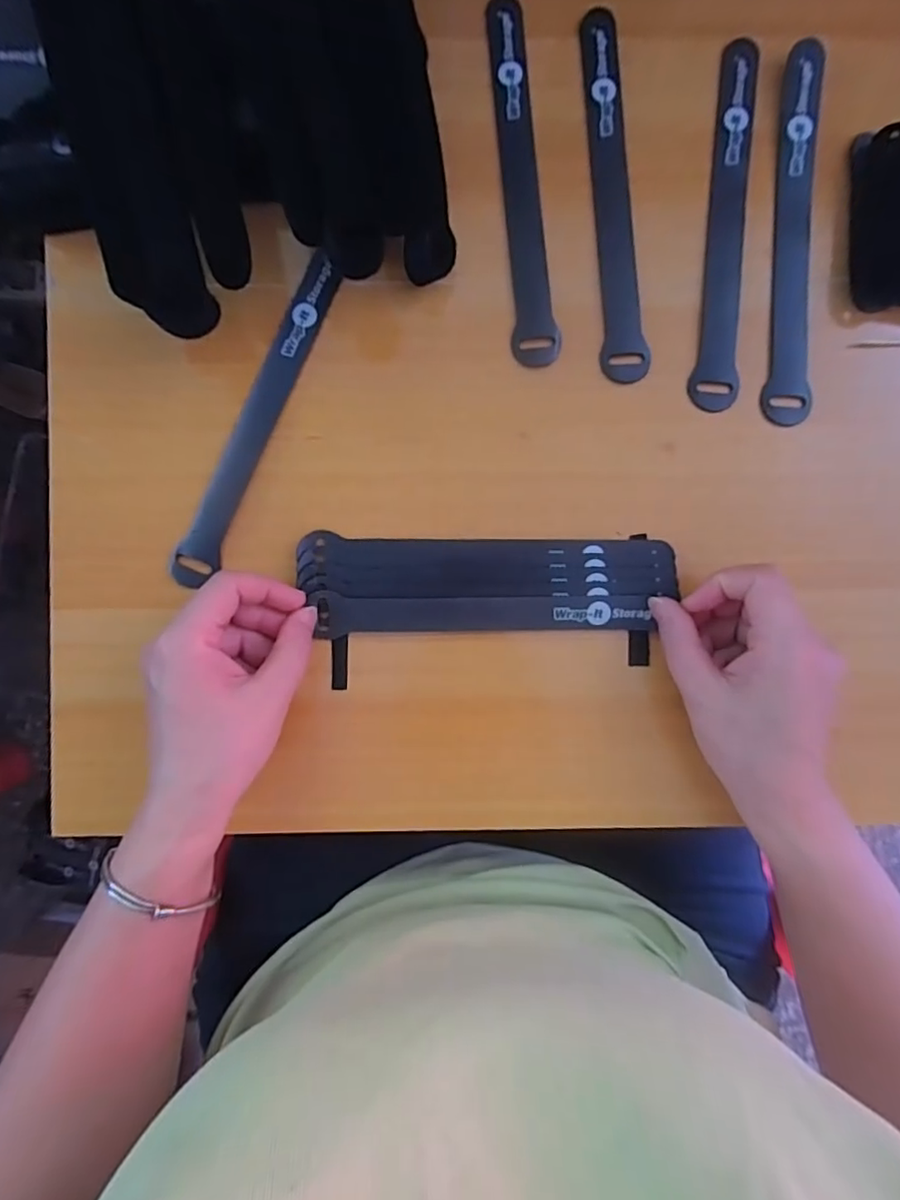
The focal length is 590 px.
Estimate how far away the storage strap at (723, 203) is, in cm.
32.9
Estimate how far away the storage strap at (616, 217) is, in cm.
32.9
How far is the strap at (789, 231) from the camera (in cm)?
32.9
